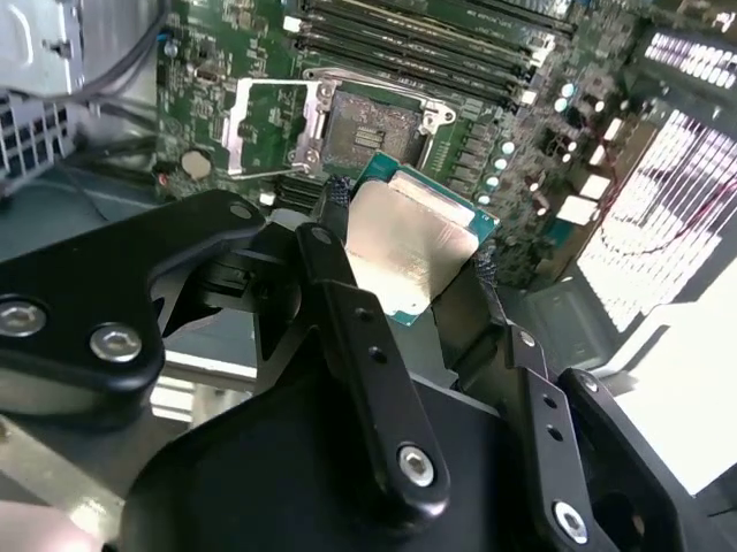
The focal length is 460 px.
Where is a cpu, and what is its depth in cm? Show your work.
Position in the image: (403, 254)
Endpoints: (349, 205), (455, 275)
Size in the image = sqrt((455 - 349)^2 + (275 - 205)^2) = 127 px
Real size ≈ 4.3 cm
Distance from the camera = focal length * real size / size in the image = 460 * 4.3 / 127 = 15.6 cm
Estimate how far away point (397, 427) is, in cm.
6.6
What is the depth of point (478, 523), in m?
0.066
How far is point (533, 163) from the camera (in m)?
0.321
